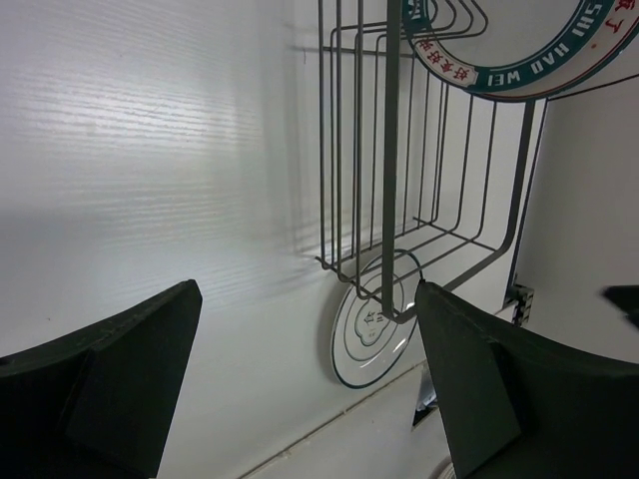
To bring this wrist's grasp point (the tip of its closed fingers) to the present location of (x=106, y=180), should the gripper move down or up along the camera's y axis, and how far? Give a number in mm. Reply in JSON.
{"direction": "up", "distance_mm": 55}

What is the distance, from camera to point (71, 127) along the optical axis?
0.218 m

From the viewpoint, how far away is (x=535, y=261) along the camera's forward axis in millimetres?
1008

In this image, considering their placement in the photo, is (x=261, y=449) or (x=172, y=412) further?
(x=261, y=449)

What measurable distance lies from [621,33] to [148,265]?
422 millimetres

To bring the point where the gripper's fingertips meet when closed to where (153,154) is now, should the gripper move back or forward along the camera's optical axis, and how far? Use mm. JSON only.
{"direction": "forward", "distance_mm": 104}

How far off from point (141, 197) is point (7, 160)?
0.071m

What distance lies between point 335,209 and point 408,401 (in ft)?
1.276

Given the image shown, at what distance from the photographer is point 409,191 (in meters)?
0.477

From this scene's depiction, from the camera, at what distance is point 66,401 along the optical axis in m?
0.071

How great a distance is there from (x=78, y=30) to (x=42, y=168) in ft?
0.253

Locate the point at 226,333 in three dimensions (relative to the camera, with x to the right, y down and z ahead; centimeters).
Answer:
(-8.3, 8.0, 33.4)

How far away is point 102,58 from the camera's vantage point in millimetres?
220

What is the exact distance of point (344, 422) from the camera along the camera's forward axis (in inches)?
19.68

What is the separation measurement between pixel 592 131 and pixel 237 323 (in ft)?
3.090

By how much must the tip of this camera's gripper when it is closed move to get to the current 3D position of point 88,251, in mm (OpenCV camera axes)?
(-139, -11, 92)

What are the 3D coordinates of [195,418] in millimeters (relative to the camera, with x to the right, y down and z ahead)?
(-110, 153, 332)

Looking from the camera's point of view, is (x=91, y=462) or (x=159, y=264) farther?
(x=159, y=264)

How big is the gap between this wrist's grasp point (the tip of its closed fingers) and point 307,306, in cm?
25.4

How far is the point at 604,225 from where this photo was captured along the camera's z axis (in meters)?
0.890

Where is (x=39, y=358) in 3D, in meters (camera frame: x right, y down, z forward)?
(-0.055, 0.023, 0.075)

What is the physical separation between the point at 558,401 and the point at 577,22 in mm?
397

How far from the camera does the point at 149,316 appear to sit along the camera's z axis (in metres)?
0.104

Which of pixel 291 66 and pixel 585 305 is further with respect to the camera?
pixel 585 305

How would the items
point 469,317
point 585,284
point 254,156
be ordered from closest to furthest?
point 469,317
point 254,156
point 585,284

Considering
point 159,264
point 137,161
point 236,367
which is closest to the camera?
point 137,161

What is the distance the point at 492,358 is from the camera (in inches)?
3.23
